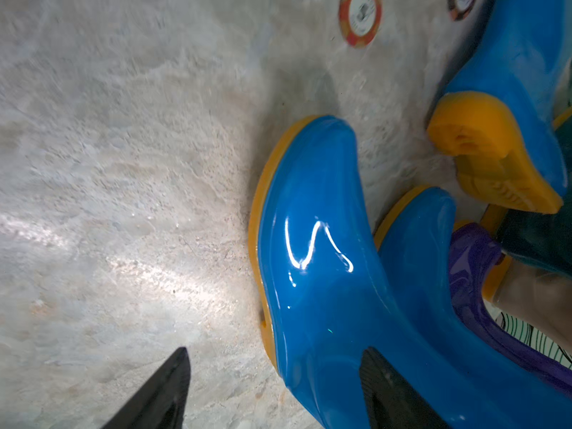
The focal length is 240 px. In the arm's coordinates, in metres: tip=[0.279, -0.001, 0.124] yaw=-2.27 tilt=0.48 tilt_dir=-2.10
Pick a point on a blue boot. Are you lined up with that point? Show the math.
Blue boot: at (491, 122)
Going straight down, the gripper lands at: (209, 236)
Offset right in the picture ≈ 0.237 m
Offset up in the picture ≈ 0.075 m
Picture right, in the arm's axes = (cos(yaw), sin(yaw)) = (cos(-2.27), sin(-2.27)) = (-0.644, -0.765)
Picture up, in the arm's axes = (-sin(yaw), cos(yaw)) = (0.765, -0.644)
Move = offset right · picture right + offset up · picture up = 0.237 · (-0.644, -0.765) + 0.075 · (0.765, -0.644) = (-0.095, -0.230) m
New position = tip + move = (0.279, -0.001) + (-0.095, -0.230) = (0.184, -0.231) m
Length of the move = √((-0.095)² + (-0.230)²) = 0.249 m
Lined up (within 0.02 m)? 0.249 ≥ 0.02, so no
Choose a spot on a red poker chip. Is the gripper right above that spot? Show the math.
Red poker chip: at (359, 25)
Going straight down, the gripper lands at: (209, 236)
Offset right in the picture ≈ 0.128 m
Offset up in the picture ≈ 0.140 m
Picture right, in the arm's axes = (cos(yaw), sin(yaw)) = (cos(-2.27), sin(-2.27)) = (-0.644, -0.765)
Picture up, in the arm's axes = (-sin(yaw), cos(yaw)) = (0.765, -0.644)
Move = offset right · picture right + offset up · picture up = 0.128 · (-0.644, -0.765) + 0.140 · (0.765, -0.644) = (0.025, -0.188) m
New position = tip + move = (0.279, -0.001) + (0.025, -0.188) = (0.304, -0.189) m
Length of the move = √(0.025² + (-0.188)²) = 0.190 m
Lined up (within 0.02 m)? 0.190 ≥ 0.02, so no
